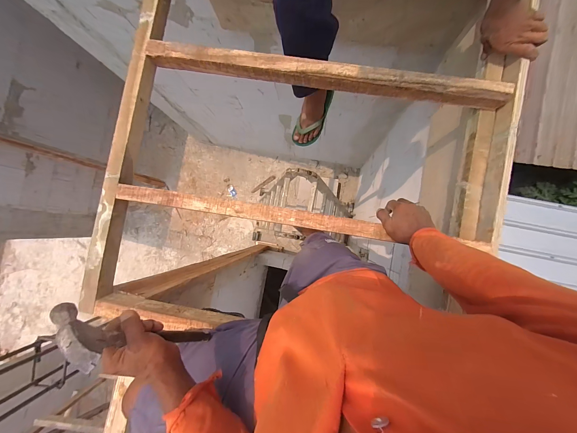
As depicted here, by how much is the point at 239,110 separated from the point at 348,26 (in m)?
0.98

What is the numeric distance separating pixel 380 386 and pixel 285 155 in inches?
97.78

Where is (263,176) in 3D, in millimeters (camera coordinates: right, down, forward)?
(-266, -430, 2687)

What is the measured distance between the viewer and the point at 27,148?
5.735 ft

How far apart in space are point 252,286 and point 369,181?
126.8cm

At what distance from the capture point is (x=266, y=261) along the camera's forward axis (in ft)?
6.76

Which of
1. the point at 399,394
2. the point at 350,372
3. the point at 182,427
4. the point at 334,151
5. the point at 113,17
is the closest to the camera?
the point at 399,394

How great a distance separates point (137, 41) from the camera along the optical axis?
2.033 ft

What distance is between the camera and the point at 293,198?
8.290 ft

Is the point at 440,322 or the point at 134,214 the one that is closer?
the point at 440,322

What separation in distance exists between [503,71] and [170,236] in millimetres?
2707

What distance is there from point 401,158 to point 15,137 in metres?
2.45

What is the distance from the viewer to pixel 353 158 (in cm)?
217.2

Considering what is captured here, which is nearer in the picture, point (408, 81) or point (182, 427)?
point (182, 427)

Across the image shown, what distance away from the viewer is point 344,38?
3.022 feet

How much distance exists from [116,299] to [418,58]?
4.101 feet

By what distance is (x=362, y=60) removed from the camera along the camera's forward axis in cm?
99.3

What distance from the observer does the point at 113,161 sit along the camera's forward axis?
23.45 inches

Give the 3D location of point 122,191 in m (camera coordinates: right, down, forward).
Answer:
(-0.392, -0.060, 0.594)

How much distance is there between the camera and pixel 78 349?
0.28 metres

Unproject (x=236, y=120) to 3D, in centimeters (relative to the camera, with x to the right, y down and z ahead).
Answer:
(-47.2, -87.5, 230.2)

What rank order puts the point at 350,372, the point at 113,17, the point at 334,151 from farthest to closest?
the point at 334,151
the point at 113,17
the point at 350,372
